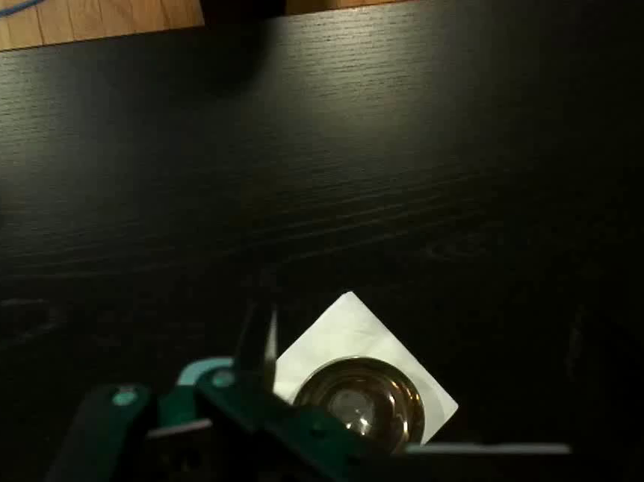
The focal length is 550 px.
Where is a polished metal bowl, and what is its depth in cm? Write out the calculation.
Location: (357, 386)
Opposite edges: (316, 371), (424, 425)
Span in the image = sqrt((424 - 316)^2 + (425 - 371)^2) = 121 px
Physical span ≈ 11.3 cm
Depth = focal length * physical span / span in the image = 550 * 11.3 / 121 = 51.4 cm
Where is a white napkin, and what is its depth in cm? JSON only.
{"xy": [347, 333], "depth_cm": 53.2}
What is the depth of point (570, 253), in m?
0.558
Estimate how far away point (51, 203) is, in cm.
49.9
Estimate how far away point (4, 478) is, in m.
0.509
